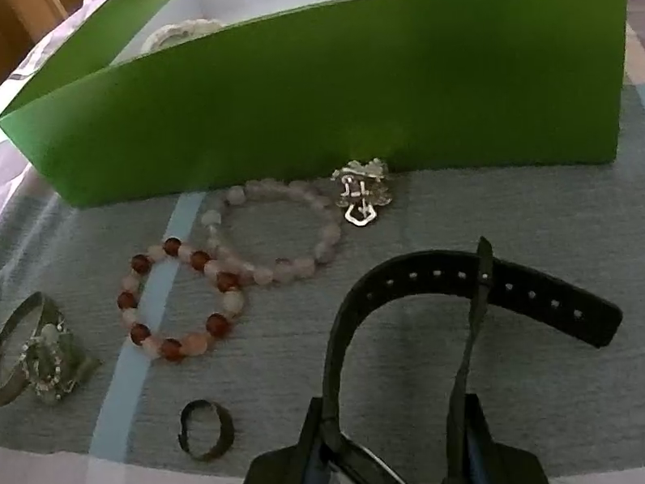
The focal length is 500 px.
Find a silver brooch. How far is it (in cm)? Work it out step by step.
Position in the image: (362, 183)
Edge pixels: (357, 161), (370, 222)
Apparent span = √((370 − 357)² + (222 − 161)²) = 62 px
Actual span ≈ 2.2 cm
Distance = focal length × actual span ÷ apparent span = 500 × 2.2 ÷ 62 = 17.7 cm
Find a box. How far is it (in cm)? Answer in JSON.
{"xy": [443, 19], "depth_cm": 12.6}
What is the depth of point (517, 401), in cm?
12.9
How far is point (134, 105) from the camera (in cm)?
16.6
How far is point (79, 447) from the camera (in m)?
0.151
